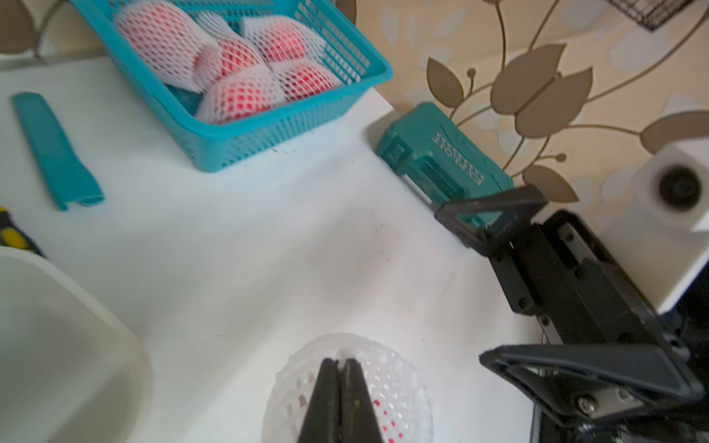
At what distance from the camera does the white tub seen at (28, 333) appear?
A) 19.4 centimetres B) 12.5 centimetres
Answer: A)
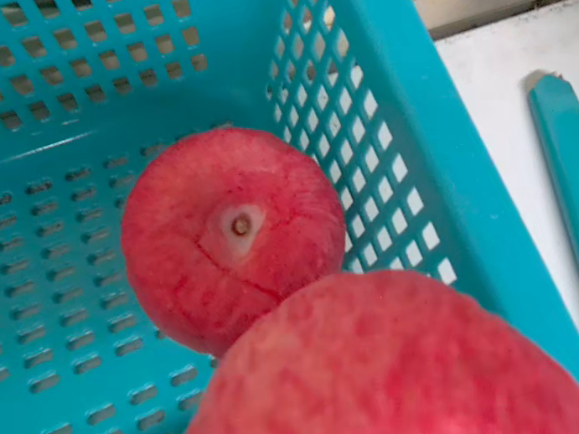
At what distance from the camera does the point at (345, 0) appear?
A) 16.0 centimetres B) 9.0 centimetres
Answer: A)
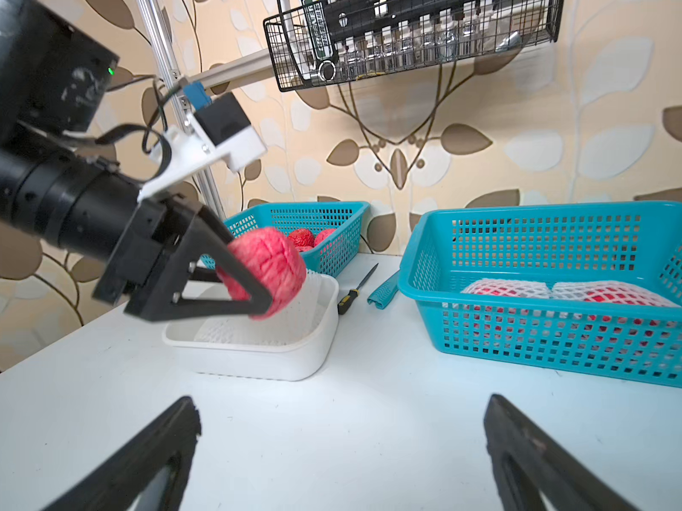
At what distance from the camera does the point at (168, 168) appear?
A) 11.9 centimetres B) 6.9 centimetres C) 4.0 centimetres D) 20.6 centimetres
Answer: D)
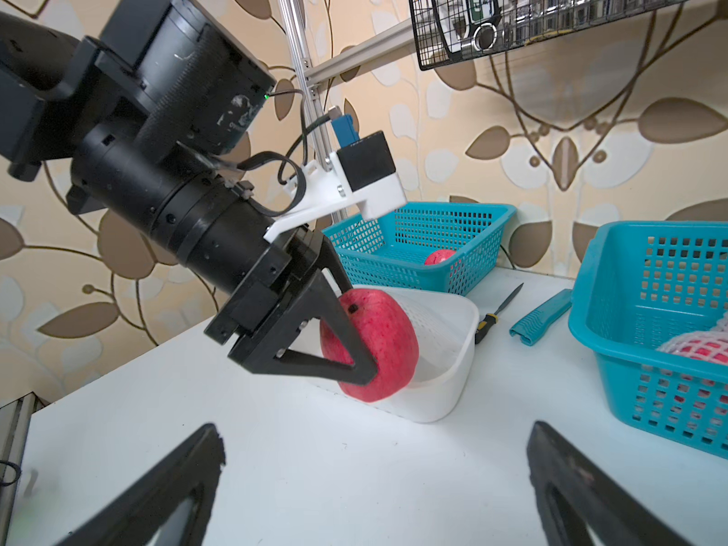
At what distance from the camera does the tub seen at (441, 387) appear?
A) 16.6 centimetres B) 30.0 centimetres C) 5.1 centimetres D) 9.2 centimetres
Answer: B)
